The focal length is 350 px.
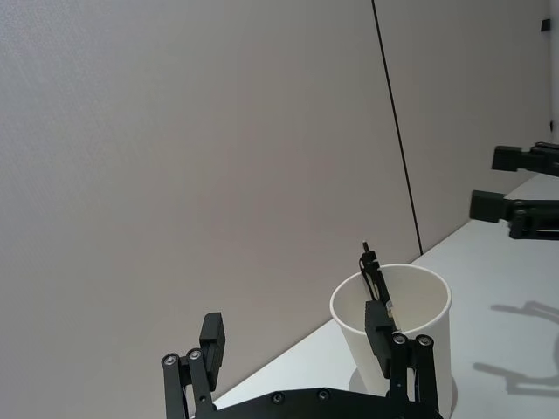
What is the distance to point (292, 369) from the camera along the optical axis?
370mm

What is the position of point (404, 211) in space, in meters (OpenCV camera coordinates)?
(0.171, 0.010, 0.473)

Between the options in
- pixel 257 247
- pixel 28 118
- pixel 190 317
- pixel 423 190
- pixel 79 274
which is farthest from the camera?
pixel 423 190

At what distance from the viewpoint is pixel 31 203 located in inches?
10.36

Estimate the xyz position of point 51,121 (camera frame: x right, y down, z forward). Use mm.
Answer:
(-177, -64, 264)

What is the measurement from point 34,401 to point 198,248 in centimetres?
17.9

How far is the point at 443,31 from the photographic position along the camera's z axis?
0.468 meters

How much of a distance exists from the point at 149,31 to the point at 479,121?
49.0 cm

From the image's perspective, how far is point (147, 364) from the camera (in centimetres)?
32.1

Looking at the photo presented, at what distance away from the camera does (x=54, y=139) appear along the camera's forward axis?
0.874 feet

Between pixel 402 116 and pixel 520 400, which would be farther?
pixel 402 116

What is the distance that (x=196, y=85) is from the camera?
316 millimetres

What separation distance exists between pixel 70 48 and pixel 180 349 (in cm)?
28.1

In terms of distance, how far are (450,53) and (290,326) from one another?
429mm

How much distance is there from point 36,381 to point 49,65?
0.829 feet

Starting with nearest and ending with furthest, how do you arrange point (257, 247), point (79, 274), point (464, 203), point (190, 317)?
point (79, 274)
point (190, 317)
point (257, 247)
point (464, 203)

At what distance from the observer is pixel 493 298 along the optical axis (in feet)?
1.254

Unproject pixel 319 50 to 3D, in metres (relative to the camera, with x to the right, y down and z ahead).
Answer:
(0.042, -0.169, 0.377)

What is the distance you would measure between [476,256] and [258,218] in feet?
1.016

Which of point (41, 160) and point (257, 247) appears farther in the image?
point (257, 247)

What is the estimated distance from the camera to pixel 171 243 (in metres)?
0.321

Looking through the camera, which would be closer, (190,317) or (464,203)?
(190,317)

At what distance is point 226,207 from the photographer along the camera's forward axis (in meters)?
0.345
